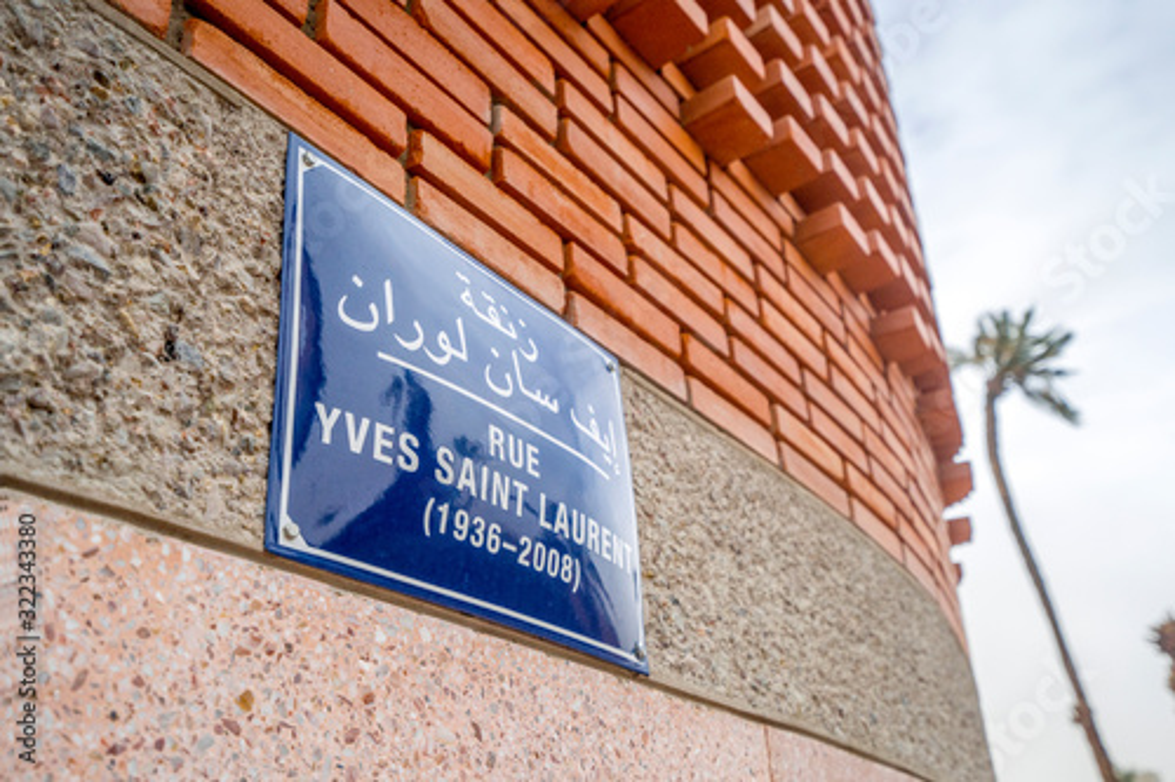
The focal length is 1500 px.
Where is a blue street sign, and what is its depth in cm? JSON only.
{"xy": [445, 428], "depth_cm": 105.0}
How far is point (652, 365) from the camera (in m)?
1.349
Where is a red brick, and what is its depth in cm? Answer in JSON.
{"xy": [292, 106], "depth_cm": 106.7}
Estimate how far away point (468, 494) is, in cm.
104.9
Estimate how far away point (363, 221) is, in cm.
106.7
